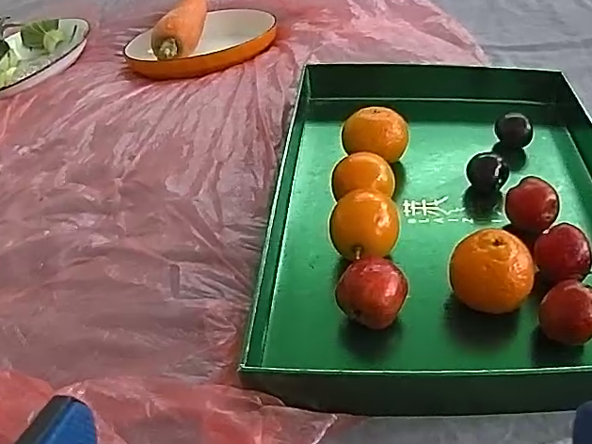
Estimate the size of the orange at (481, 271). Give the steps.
Actual size ≈ 4.4 cm
Endpoints: (449, 271), (535, 271)
Size in the image = 535 - 449 = 86 px
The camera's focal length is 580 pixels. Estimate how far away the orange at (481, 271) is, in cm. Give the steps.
Depth = focal length × actual size / size in the image = 580 × 4.4 / 86 = 29.7 cm
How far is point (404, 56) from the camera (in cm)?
52.4
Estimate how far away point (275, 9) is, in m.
0.636
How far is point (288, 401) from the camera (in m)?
0.249
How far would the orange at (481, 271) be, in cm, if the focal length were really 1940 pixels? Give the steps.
Depth = focal length × actual size / size in the image = 1940 × 4.4 / 86 = 99.3 cm
